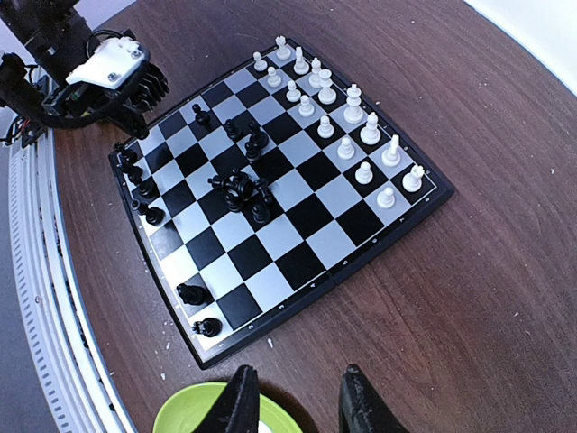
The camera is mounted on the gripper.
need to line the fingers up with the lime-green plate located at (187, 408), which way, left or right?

It's left for the lime-green plate located at (187, 408).

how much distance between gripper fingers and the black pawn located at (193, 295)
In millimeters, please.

The fingertips are 177 mm from the black pawn located at (193, 295).

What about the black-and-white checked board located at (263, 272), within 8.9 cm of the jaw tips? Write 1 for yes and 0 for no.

0

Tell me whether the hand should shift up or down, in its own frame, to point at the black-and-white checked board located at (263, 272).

To aim directly at the black-and-white checked board located at (263, 272), the end effector must shift, in its own frame, down.

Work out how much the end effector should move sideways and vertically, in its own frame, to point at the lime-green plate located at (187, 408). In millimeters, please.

Aligning the claw with the lime-green plate located at (187, 408) in the gripper's frame takes 99 mm to the left and 169 mm down.

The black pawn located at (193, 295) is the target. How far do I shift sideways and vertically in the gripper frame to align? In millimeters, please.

Aligning the claw with the black pawn located at (193, 295) in the gripper's own frame takes 87 mm to the left and 75 mm down.

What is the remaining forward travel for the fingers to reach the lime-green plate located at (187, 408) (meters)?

Looks like 0.078 m.

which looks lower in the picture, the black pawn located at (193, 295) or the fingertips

In the picture, the fingertips appear lower than the black pawn located at (193, 295).

